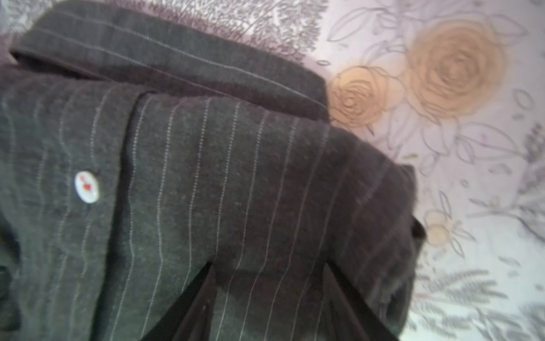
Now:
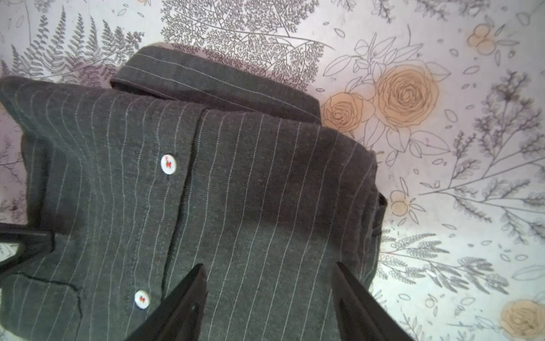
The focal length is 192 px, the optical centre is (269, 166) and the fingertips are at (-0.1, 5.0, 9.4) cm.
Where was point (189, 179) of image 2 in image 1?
[124, 210]
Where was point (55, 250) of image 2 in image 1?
out of view
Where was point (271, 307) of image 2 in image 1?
out of view
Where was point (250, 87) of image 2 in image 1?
[220, 58]
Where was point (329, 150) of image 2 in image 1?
[341, 170]
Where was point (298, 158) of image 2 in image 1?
[291, 177]
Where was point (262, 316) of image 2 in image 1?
out of view
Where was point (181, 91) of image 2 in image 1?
[114, 66]
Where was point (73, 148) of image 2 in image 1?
out of view
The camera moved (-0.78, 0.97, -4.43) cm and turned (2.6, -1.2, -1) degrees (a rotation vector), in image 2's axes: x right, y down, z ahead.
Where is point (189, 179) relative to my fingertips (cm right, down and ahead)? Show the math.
Same point in image 1: (124, 210)
Lens distortion: small
Without the rotation = (124, 210) rotated by (-2.6, 1.2, 1) degrees = (128, 216)
Parallax in x = 128 - 189 = -61 px
Pixels from centre = 128 - 269 = -141 px
Depth = (focal length * move right - pixels from centre * move ahead) / parallax = (192 * (-0.78) - (-141) * (-4.43)) / (-61) = (-149.76 - 624.63) / (-61) = -774.39 / (-61) = 12.7 cm
Right of the camera = (x - centre x) * depth / focal length = (189 - 269) * 12.7 / 192 = -5.3 cm
Down from the camera = (y - centre y) * depth / focal length = (179 - 166) * 12.7 / 192 = 0.9 cm
From the fingertips = (right, down, depth) - fingertips = (-5.3, 0.9, 12.7) - (-0.1, 5.0, 9.4) = (-5.2, -4.1, 3.3) cm
Between the fingers? no
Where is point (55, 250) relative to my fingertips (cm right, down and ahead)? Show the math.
Same point in image 1: out of view, so can't triangulate
Estimated depth ≈ 15.4 cm
Right of the camera ≈ -17.3 cm
Down from the camera ≈ 6.4 cm
From the fingertips = (right, down, depth) - fingertips = (-17.3, 6.4, 15.4) - (-0.1, 5.0, 9.4) = (-17.2, 1.4, 6.0) cm
Between the fingers? no
